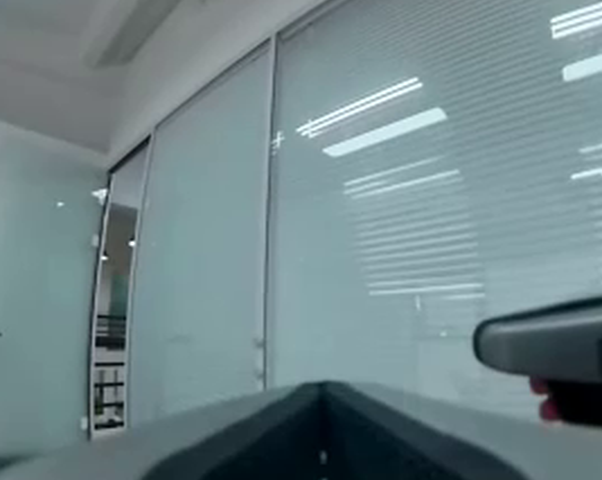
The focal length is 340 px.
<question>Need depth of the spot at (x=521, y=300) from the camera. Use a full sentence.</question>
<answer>From where the picture was taken, the spot at (x=521, y=300) is about 63.5 centimetres away.</answer>
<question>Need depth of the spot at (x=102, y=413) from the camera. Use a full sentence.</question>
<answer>From where the picture was taken, the spot at (x=102, y=413) is about 253.6 centimetres away.</answer>
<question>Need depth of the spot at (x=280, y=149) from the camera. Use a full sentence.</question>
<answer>From where the picture was taken, the spot at (x=280, y=149) is about 118.5 centimetres away.</answer>
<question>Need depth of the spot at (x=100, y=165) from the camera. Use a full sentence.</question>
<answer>From where the picture was taken, the spot at (x=100, y=165) is about 259.2 centimetres away.</answer>
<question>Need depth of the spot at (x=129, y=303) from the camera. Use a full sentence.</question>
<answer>From where the picture was taken, the spot at (x=129, y=303) is about 182.1 centimetres away.</answer>
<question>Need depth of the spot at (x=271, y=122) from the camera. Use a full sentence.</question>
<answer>From where the picture was taken, the spot at (x=271, y=122) is about 122.6 centimetres away.</answer>
